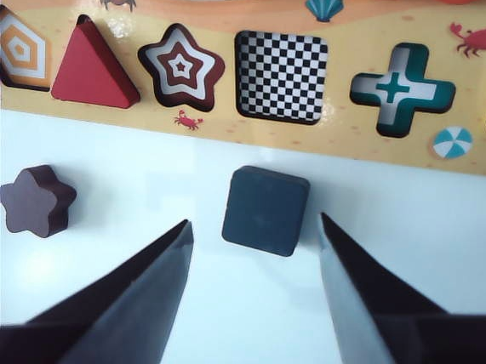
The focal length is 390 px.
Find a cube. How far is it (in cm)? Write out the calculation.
Position in the image: (265, 209)
Edges: (255, 249), (273, 171)
Apparent span = √((273 - 255)² + (249 - 171)²) = 80 px
Real span ≈ 3.4 cm
Distance from the camera = focal length × real span / apparent span = 390 × 3.4 / 80 = 16.6 cm
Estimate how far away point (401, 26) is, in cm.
12.6
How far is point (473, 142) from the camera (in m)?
0.14
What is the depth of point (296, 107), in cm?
15.2
